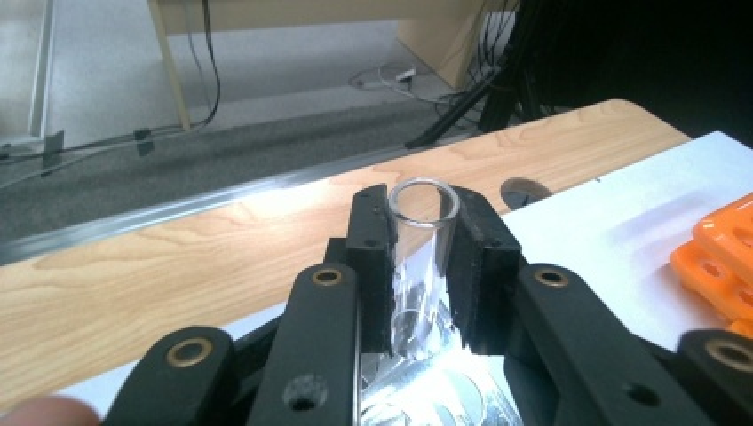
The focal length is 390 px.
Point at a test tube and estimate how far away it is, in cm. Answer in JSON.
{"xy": [430, 236], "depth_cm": 8.7}
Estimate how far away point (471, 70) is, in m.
1.690
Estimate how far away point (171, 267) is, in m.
0.239
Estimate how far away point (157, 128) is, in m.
1.383
